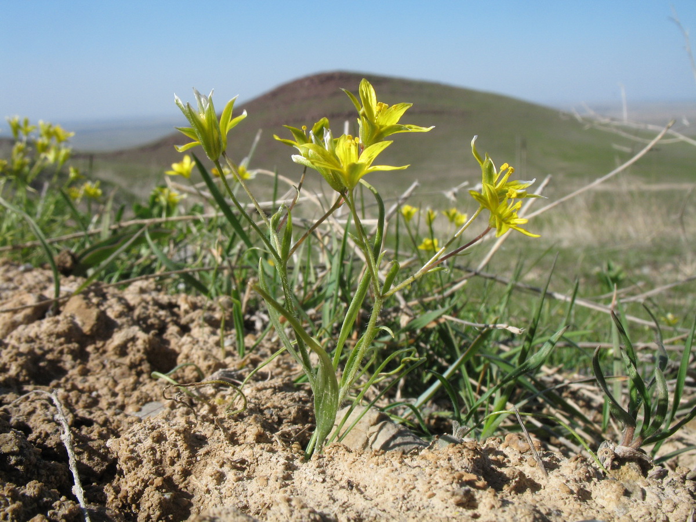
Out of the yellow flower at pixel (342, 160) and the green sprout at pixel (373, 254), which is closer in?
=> The yellow flower is in front.
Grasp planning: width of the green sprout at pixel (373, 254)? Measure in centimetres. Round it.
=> 8 centimeters
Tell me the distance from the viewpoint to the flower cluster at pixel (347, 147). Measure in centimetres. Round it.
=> That's 15 centimeters.
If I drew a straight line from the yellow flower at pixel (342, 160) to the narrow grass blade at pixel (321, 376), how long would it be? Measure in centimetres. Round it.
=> Best guess: 5 centimeters.
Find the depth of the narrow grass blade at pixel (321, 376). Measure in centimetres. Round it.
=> I'd say 16 centimeters.
